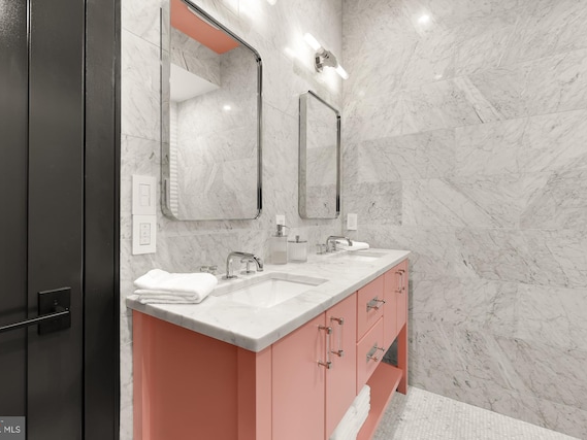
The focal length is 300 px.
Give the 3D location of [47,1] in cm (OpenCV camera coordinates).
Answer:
(-62, -55, 74)

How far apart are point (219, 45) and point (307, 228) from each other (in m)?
1.10

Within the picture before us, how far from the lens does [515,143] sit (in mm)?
1756

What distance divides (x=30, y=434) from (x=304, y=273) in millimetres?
964

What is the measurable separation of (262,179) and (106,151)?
755 mm

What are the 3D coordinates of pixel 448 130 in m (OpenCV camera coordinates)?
(0.98, -0.57, 1.94)

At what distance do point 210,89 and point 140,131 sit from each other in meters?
0.40

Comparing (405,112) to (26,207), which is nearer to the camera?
(26,207)

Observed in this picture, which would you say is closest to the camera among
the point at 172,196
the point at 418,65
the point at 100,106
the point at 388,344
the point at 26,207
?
the point at 26,207

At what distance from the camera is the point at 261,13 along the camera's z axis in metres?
1.49

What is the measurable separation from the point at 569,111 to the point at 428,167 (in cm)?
72

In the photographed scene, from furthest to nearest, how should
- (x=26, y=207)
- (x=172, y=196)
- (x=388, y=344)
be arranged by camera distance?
1. (x=388, y=344)
2. (x=172, y=196)
3. (x=26, y=207)

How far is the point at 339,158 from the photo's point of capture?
2.30 m

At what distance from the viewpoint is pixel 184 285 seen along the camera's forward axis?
864mm

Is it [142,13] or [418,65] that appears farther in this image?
[418,65]

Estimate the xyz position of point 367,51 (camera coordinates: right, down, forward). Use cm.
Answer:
(55, -125, 224)

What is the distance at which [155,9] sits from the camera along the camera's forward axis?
1003 mm

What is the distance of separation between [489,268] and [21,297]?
2.17m

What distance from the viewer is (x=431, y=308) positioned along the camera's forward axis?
201 centimetres

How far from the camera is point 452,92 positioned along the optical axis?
1.93m

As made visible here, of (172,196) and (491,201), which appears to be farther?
(491,201)

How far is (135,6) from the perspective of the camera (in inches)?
37.0

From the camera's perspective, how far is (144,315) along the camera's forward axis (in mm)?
902
